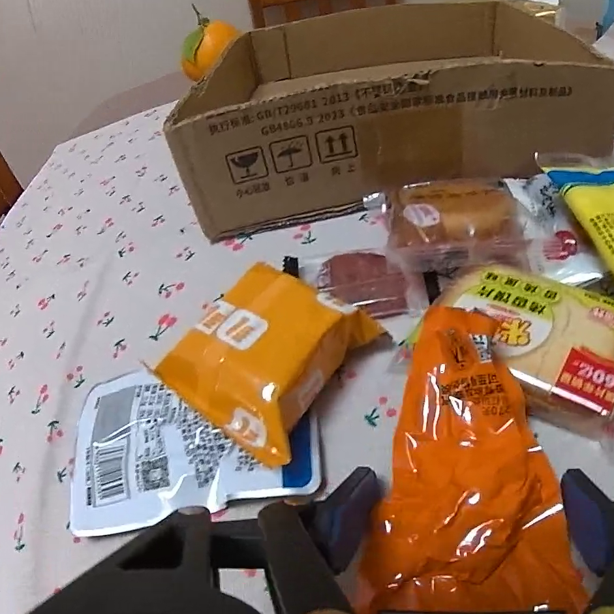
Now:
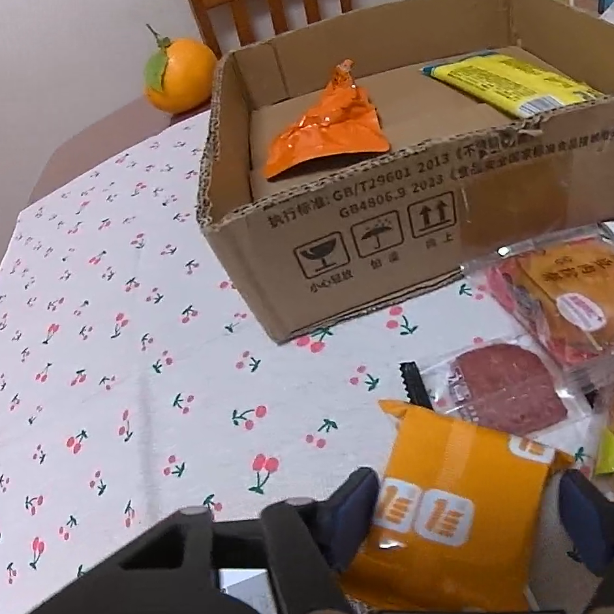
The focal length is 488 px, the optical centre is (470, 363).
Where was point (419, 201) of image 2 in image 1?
[325, 131]
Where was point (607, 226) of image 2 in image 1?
[505, 181]
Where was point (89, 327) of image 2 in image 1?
[83, 226]
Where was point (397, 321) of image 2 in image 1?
[302, 234]
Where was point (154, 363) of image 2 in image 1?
[120, 249]
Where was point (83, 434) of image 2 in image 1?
[52, 297]
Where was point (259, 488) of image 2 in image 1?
[156, 336]
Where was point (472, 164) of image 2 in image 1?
[369, 104]
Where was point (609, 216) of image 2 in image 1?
[508, 174]
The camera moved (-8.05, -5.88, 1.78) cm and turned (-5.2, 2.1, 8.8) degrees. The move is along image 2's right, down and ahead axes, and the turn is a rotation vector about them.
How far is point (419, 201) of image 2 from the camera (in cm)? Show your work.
Same point in image 1: (325, 131)
Lens distortion: too large to triangulate
Depth ≈ 18.8 cm
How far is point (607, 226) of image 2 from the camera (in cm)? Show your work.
Same point in image 1: (505, 181)
Lens distortion: too large to triangulate
Depth ≈ 24.0 cm
